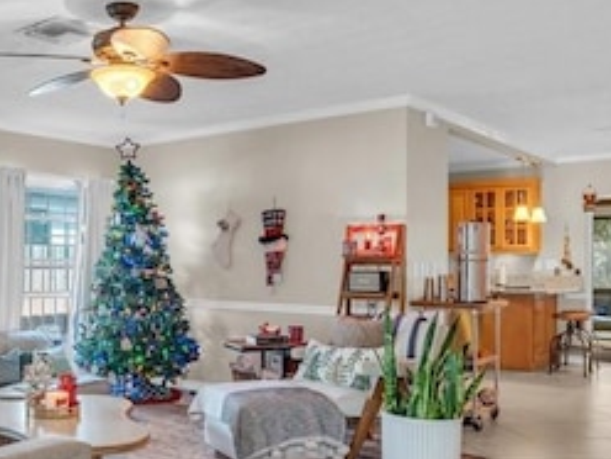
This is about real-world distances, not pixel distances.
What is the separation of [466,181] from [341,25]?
20.7ft

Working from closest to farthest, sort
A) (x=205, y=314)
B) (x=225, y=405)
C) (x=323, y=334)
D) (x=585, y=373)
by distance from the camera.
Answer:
(x=225, y=405) < (x=323, y=334) < (x=205, y=314) < (x=585, y=373)

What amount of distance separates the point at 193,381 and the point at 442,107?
3336 mm

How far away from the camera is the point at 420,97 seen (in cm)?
610

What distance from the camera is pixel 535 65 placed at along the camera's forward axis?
5.35 m

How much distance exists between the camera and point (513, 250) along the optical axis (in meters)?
9.83

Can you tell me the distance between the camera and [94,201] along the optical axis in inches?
276

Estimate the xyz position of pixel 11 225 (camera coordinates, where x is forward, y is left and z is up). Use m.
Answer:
(6.06, 2.58, 0.04)

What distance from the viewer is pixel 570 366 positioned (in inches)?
381

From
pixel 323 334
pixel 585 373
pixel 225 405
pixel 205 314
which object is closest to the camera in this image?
pixel 225 405

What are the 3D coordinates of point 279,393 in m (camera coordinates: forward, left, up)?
(4.48, 0.18, -1.00)

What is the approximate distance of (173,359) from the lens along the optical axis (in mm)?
6375

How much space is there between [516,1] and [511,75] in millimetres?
1603

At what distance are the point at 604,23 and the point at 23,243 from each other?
456 centimetres

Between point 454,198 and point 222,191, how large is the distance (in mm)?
4056

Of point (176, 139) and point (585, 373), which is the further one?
point (585, 373)

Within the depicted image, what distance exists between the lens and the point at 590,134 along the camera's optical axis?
8.32 m

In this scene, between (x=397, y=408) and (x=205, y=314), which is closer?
(x=397, y=408)

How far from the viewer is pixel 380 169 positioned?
616cm

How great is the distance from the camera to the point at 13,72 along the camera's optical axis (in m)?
4.71

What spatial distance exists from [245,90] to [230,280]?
2094 mm

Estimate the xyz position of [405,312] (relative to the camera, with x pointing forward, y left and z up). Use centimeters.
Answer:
(607, -72, -66)
